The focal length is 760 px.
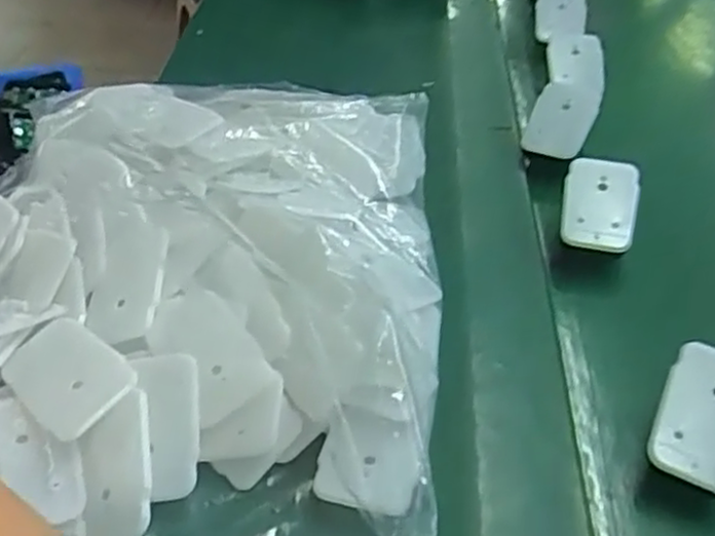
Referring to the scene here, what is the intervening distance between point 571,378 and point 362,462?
0.13 m

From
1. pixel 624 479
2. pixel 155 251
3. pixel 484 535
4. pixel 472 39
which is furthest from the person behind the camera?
pixel 472 39

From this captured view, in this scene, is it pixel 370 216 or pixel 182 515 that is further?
pixel 370 216

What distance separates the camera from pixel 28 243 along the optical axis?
42.4cm

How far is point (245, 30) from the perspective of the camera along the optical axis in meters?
0.89

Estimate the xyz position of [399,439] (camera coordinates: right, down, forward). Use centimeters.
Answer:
(1.9, 7.7, 34.1)

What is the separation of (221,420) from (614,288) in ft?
0.80

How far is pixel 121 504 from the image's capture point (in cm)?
32.4

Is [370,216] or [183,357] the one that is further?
[370,216]

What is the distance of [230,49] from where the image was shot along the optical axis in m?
0.93

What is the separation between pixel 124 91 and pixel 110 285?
15.7 cm

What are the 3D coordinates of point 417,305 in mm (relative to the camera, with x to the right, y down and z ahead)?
(31, 20, 401)

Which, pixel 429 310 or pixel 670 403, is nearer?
pixel 670 403

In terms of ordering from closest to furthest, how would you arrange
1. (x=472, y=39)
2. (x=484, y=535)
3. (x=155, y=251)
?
(x=484, y=535)
(x=155, y=251)
(x=472, y=39)

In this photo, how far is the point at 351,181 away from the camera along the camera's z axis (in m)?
0.45

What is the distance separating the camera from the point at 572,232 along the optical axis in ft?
1.49

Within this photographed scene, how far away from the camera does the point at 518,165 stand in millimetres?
534

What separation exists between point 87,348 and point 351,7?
0.56 m

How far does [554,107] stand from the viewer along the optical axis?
20.70 inches

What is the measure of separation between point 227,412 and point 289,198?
0.452ft

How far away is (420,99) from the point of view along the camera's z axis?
537 mm

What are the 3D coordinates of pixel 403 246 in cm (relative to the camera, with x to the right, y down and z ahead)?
(2.5, -1.2, 42.1)

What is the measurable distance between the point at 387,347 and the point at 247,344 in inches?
3.29
